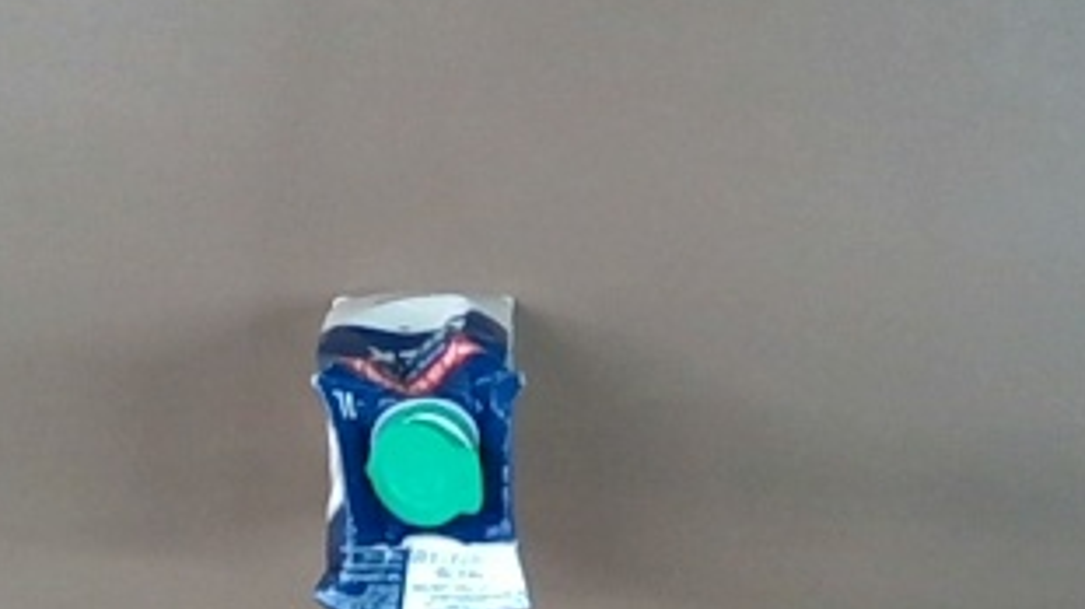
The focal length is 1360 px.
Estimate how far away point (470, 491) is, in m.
0.39
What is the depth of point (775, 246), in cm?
55.7
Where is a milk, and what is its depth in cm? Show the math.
Position in the image: (425, 467)
Edge pixels: (330, 463), (512, 463)
Apparent size = 512 − 330 = 182 px
Physical size ≈ 5.4 cm
Distance from the camera = focal length × physical size ÷ apparent size = 1360 × 5.4 ÷ 182 = 40.4 cm
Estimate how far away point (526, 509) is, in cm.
57.8
